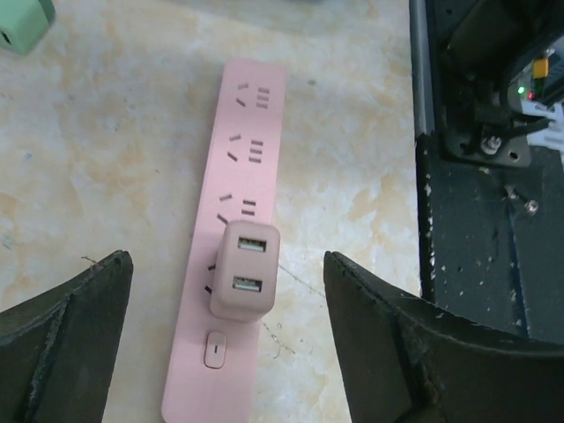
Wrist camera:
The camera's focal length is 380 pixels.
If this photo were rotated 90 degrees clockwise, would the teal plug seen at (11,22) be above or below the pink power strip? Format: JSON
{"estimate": "above"}
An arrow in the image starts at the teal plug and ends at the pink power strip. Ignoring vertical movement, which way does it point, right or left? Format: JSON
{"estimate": "right"}
